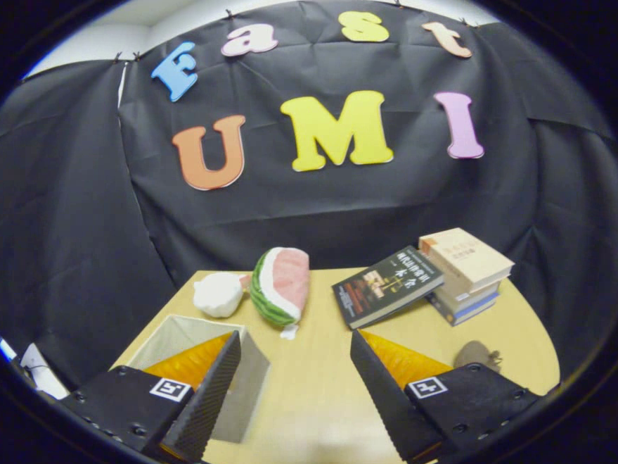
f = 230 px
Query: Confirm or deny: the watermelon plush @ (278,289) is wider than 0.2 m. Return a boolean.
Result: false
Query: Where along the depth axis is the watermelon plush @ (278,289), counting from the camera? (in meters)
Result: Maybe 0.528 m.
